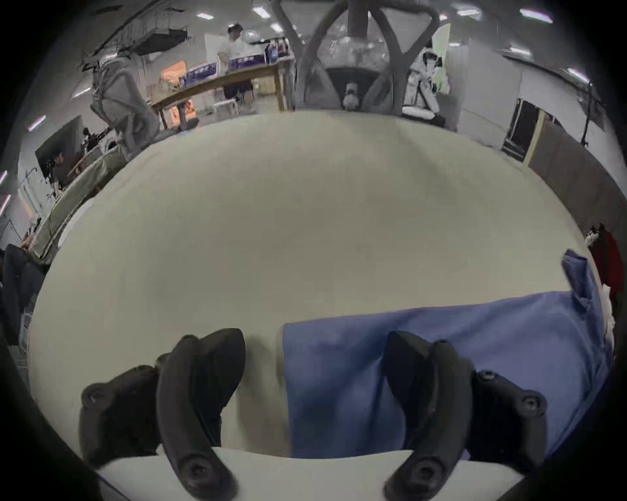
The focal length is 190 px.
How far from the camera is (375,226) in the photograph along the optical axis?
0.520 feet

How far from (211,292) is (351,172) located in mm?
205

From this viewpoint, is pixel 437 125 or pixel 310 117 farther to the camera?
pixel 437 125

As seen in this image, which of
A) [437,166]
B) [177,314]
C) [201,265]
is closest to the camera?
[177,314]

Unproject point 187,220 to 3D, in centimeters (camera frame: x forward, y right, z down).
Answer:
(17.4, -13.9, -3.4)

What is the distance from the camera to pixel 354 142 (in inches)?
11.75

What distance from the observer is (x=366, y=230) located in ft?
0.51

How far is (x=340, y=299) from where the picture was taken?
0.12m

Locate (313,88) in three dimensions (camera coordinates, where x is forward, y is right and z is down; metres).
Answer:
(0.525, 0.000, -0.612)

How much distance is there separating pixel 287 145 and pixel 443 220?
0.895 feet

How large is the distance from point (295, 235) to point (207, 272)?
7.9 centimetres

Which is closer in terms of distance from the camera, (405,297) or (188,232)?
(405,297)

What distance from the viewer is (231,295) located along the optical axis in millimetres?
119

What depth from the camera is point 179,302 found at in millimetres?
114

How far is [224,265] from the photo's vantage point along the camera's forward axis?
0.444ft

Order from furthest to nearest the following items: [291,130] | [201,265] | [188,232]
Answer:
[291,130] → [188,232] → [201,265]

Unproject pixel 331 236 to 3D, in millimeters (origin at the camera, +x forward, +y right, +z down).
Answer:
(151, 14, -12)

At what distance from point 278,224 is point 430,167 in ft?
0.87

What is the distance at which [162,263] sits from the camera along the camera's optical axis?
0.451 ft

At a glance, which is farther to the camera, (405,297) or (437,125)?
(437,125)

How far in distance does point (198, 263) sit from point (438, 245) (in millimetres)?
210

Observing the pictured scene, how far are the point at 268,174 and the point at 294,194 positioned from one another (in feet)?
0.20

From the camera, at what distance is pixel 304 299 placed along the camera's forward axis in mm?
117
